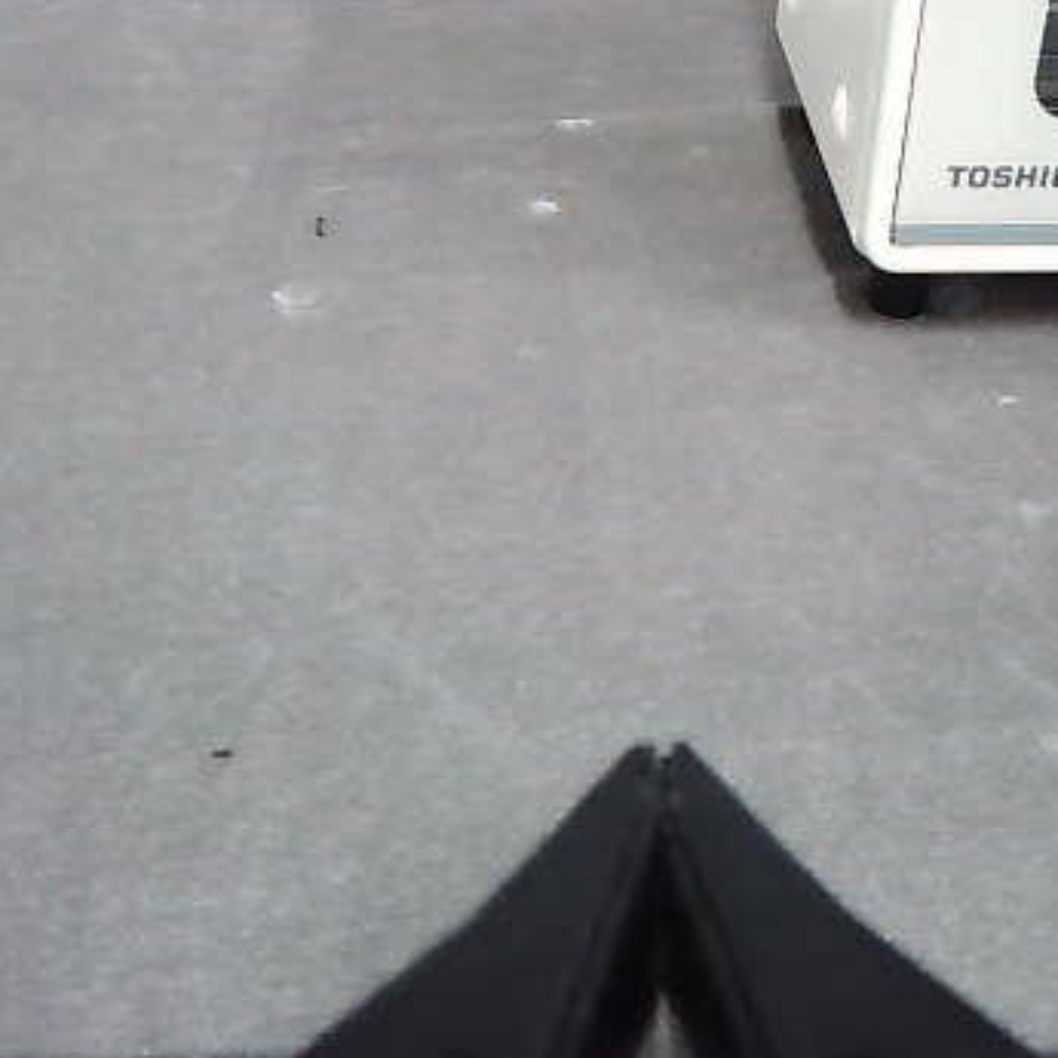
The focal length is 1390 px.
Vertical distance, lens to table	204 millimetres
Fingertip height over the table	106 millimetres
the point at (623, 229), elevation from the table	0 millimetres
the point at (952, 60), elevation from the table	84 millimetres
